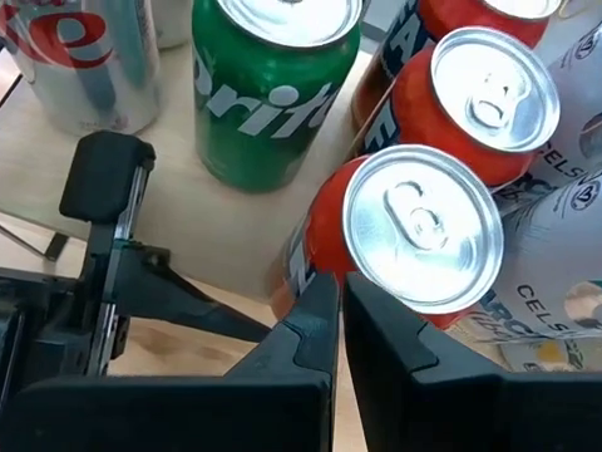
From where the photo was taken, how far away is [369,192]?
123 mm

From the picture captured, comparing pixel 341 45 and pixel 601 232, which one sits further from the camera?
pixel 341 45

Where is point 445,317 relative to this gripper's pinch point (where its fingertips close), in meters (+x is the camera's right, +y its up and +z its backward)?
(0.028, -0.009, -0.006)

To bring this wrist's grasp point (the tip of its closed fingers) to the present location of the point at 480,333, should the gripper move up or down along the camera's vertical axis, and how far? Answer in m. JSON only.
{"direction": "down", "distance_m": 0.035}

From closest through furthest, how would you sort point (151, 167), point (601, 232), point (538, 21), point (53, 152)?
point (601, 232) → point (538, 21) → point (151, 167) → point (53, 152)

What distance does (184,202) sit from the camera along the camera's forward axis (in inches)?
9.21

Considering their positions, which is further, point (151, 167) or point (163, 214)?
point (163, 214)

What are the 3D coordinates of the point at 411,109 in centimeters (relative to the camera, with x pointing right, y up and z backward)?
(4.1, 4.3, -14.9)

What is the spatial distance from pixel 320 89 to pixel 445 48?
0.049 meters

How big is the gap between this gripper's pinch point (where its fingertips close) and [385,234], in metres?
0.021

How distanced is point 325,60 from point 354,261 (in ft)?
0.244

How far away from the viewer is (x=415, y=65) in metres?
0.153

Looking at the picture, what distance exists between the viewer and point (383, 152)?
12.7 centimetres

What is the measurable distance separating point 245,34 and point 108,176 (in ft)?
0.282

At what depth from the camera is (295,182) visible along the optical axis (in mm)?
252

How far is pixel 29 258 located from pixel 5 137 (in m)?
0.153

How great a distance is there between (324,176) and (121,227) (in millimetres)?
125

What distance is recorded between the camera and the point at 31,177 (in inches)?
8.66

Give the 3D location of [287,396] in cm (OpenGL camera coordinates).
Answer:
(-0.1, -1.4, -3.4)

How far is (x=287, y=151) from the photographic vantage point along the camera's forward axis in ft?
0.632

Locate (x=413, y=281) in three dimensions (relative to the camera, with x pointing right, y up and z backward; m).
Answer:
(0.032, -0.016, -0.115)

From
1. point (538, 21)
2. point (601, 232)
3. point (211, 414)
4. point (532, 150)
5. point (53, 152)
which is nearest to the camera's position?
point (211, 414)

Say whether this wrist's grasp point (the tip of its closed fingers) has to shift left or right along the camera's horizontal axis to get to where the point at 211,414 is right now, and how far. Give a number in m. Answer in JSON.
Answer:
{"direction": "left", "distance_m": 0.021}

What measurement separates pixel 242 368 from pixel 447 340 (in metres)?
0.034

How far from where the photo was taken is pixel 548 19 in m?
0.175

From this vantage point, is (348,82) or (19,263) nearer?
(348,82)

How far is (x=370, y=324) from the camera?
0.251 feet
